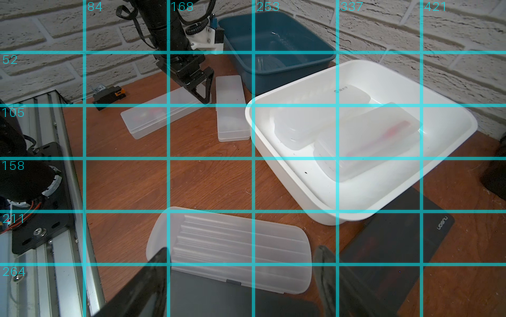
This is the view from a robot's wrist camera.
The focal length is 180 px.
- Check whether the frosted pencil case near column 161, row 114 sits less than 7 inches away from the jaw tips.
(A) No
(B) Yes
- A
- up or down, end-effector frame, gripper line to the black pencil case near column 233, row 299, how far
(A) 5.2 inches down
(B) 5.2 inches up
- A
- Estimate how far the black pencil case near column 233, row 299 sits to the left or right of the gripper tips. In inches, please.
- 0.5 inches to the left
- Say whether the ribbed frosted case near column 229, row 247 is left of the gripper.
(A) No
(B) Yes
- B
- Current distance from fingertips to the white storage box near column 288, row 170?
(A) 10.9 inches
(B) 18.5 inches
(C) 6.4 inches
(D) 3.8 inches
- C
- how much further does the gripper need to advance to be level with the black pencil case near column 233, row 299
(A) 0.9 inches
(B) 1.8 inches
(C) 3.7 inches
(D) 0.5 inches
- B
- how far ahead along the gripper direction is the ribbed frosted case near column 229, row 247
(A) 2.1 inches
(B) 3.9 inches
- B
